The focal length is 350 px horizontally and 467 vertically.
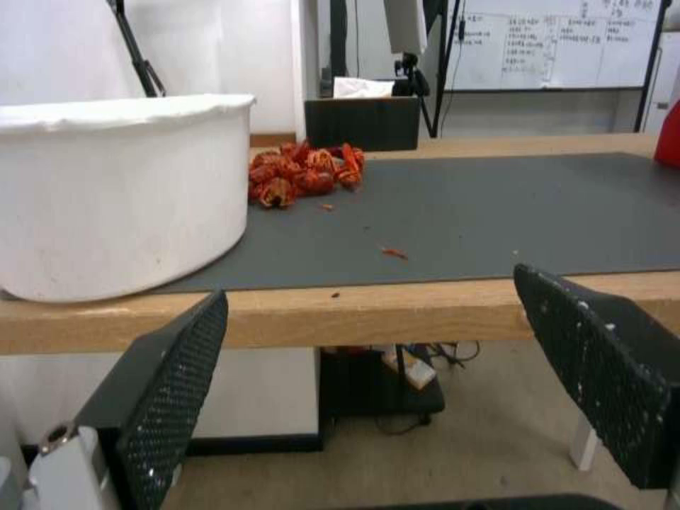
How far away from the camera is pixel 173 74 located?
2.579 ft

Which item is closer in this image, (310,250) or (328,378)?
(310,250)

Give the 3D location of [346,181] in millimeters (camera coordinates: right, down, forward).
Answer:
(10, -73, 442)

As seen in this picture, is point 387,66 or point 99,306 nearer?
point 99,306

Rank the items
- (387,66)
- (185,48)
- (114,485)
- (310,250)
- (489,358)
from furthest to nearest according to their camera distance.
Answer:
1. (387,66)
2. (489,358)
3. (185,48)
4. (310,250)
5. (114,485)

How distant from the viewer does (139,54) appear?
0.680 meters

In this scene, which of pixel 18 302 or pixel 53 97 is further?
pixel 53 97

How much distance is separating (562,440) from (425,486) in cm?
50.3

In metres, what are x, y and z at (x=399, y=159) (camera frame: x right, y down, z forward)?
(0.111, -0.136, 0.634)

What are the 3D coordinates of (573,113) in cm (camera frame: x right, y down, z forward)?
(198.1, -91.0, 287.7)

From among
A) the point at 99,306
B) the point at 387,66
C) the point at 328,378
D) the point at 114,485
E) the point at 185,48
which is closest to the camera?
the point at 114,485

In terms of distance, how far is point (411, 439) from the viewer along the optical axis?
115.9cm

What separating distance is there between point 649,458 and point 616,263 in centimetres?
23.9

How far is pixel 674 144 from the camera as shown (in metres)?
0.507

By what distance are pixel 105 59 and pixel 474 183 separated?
2.700 feet

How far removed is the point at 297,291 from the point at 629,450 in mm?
191

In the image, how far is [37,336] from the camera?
228 mm

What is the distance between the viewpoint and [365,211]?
0.370 m

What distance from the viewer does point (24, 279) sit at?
0.217 metres

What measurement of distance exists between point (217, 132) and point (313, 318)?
117mm

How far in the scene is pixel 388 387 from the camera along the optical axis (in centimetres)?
123.2

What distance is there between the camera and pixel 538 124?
2897mm

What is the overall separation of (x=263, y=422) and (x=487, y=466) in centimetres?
71.8
